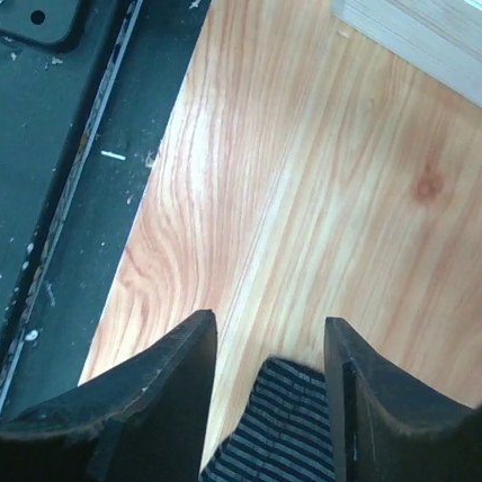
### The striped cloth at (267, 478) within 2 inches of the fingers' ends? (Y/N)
N.

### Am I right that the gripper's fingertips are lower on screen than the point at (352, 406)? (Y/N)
N.

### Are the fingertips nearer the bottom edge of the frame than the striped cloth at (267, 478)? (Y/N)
N.

